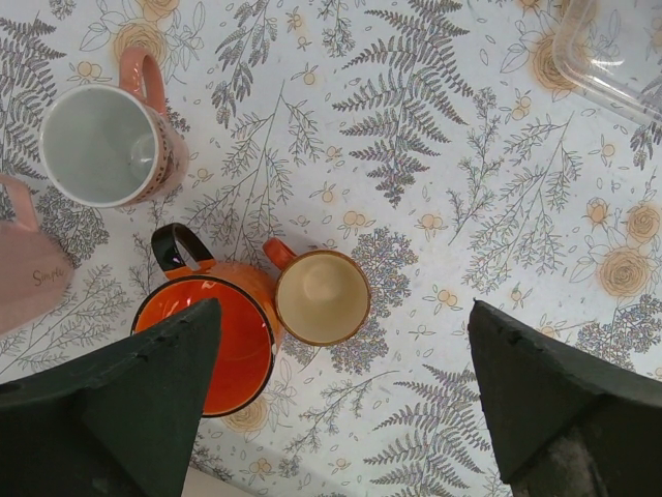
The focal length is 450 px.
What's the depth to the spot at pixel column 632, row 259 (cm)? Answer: Roughly 34.4 cm from the viewpoint.
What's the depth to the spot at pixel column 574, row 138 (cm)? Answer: Roughly 33.4 cm from the viewpoint.
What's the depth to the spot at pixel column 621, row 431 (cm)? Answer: Roughly 6.3 cm from the viewpoint.
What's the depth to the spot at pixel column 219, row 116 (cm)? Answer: Roughly 33.8 cm from the viewpoint.
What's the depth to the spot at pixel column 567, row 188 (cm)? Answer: Roughly 33.9 cm from the viewpoint.
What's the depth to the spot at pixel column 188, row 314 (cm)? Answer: Roughly 12.7 cm from the viewpoint.
